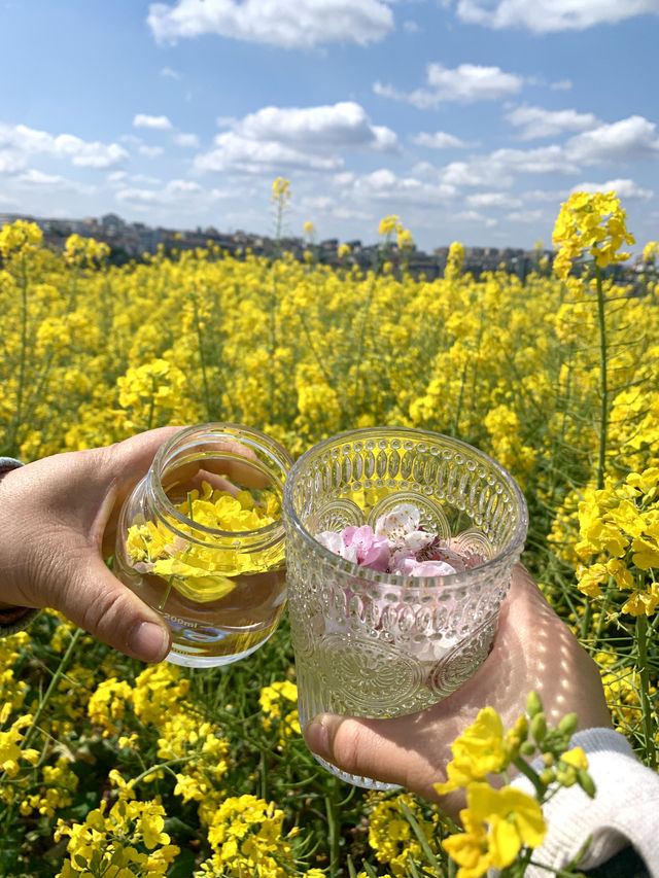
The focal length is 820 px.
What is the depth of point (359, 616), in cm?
27.8
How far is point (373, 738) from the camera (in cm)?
29.4
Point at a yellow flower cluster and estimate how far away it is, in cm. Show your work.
Position in the image: (208, 550)
Edge pixels: (134, 564), (278, 517)
Span in the image = sqrt((278 - 134)**2 + (564 - 517)**2) = 151 px
Real span ~ 6.2 cm
Distance from the camera = focal length * real span / span in the image = 820 * 6.2 / 151 = 33.7 cm
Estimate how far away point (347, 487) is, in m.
0.365
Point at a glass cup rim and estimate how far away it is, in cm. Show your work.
Position in the image: (403, 578)
Edge pixels: (283, 492), (524, 539)
Span in the image = sqrt((524 - 283)**2 + (539 - 492)**2) = 246 px
Real span ~ 8.1 cm
Distance from the camera = focal length * real span / span in the image = 820 * 8.1 / 246 = 27.0 cm
